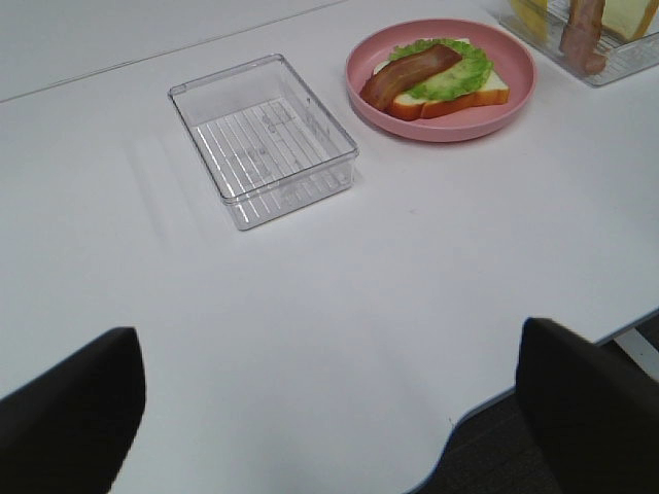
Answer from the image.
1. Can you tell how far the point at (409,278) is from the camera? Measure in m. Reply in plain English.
The distance between the camera and the point at (409,278) comes out to 0.427 metres.
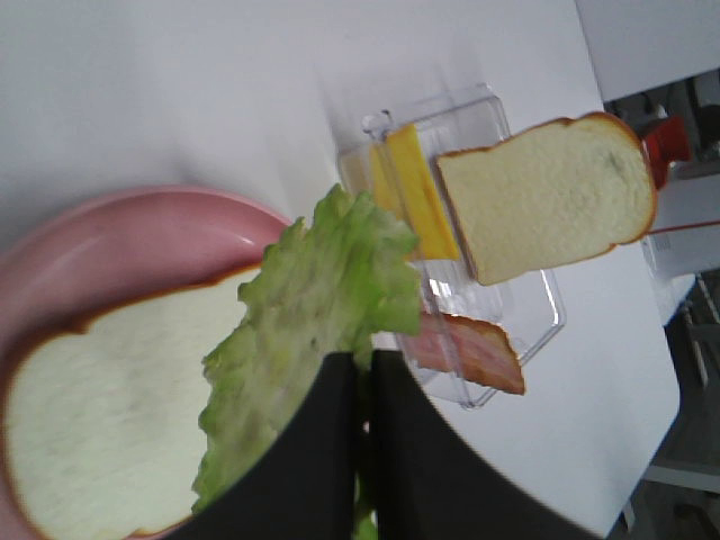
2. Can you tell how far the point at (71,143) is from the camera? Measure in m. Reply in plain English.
The distance between the camera and the point at (71,143) comes out to 0.263 metres.
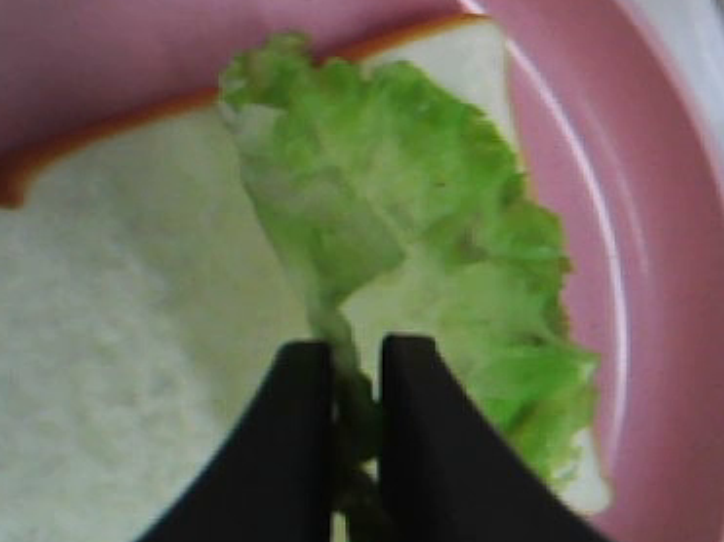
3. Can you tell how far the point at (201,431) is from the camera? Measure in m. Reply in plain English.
The distance between the camera and the point at (201,431) comes out to 0.168 metres.
